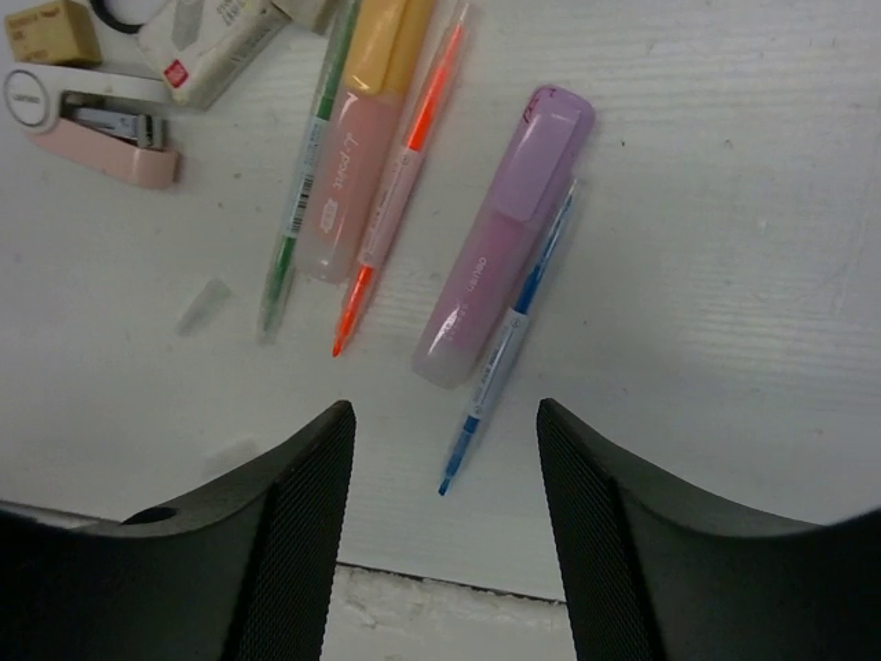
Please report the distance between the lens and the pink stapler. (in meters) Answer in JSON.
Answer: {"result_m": 0.213}
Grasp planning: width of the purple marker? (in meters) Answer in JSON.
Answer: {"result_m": 0.023}
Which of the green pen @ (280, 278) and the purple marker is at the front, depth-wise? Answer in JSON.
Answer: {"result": "purple marker"}
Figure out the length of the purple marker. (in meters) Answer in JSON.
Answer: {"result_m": 0.120}
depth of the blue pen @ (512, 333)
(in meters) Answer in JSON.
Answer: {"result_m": 0.212}
